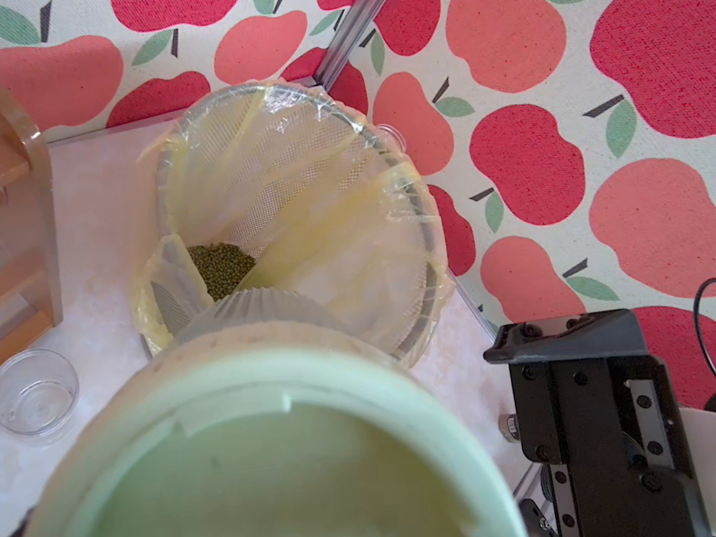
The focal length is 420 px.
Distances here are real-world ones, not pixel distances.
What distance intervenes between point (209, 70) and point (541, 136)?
0.513 metres

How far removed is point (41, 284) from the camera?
0.315 m

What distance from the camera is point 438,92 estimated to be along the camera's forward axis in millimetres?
744

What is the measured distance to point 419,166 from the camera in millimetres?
823

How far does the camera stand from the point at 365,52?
798 millimetres

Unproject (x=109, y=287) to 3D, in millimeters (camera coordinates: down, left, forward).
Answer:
(21, 298, 449)

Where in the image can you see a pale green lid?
[279,501]

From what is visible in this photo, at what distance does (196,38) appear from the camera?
53.8 cm

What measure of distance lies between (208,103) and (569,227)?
598 mm

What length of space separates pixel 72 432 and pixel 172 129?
31.8 cm

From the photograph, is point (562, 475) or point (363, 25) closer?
point (562, 475)

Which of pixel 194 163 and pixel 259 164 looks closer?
pixel 194 163

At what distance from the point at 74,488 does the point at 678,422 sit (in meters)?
0.259

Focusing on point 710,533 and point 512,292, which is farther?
point 512,292

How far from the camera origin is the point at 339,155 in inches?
15.34

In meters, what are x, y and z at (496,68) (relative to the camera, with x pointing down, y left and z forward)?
(-0.287, -0.201, 0.680)

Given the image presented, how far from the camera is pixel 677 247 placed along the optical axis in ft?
2.109

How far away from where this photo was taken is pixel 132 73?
504 mm
